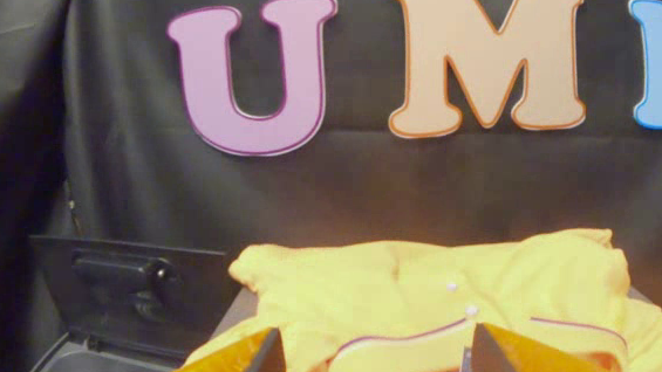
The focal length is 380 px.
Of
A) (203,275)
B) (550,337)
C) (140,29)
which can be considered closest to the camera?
(550,337)

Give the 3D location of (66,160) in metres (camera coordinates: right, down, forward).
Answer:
(-0.511, -0.050, 0.606)

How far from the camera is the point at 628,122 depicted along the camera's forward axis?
1.702 feet

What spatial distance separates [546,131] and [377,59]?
11.98 inches

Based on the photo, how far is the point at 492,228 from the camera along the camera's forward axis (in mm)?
617

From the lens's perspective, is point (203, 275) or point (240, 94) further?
point (240, 94)

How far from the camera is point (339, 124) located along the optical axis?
596mm

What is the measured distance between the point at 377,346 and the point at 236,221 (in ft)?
1.73

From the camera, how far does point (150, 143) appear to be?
0.66 meters

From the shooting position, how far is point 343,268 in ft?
1.02

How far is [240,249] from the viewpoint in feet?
2.31

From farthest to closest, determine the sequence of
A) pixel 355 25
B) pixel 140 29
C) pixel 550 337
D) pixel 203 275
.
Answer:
pixel 140 29 → pixel 355 25 → pixel 203 275 → pixel 550 337

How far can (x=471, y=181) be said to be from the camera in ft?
1.95

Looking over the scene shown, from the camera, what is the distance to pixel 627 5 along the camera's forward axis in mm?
454

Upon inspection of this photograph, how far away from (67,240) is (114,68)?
38.2 centimetres

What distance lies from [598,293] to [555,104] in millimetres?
438

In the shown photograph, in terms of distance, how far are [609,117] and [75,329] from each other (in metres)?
0.99

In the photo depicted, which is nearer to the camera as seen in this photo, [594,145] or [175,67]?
[594,145]

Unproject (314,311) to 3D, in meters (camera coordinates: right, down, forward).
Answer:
(-0.014, 0.103, 0.263)

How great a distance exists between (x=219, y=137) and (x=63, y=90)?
34.2 centimetres

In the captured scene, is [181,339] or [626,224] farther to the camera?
[626,224]

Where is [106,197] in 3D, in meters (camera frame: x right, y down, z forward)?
(-0.428, 0.026, 0.638)

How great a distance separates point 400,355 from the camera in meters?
0.19
